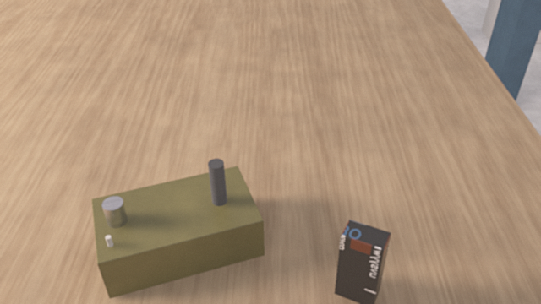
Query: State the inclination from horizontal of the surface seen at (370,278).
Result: 90 degrees
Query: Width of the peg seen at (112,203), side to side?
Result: 17 millimeters
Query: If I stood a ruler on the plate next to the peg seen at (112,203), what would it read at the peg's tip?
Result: 21 millimeters
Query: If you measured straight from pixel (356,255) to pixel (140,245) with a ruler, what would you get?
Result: 168 millimeters
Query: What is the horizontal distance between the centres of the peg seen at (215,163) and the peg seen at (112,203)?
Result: 86 millimeters
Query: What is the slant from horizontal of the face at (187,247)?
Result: 90 degrees
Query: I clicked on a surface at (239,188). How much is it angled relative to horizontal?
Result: 0 degrees
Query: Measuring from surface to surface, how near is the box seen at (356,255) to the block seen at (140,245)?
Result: 70 millimeters
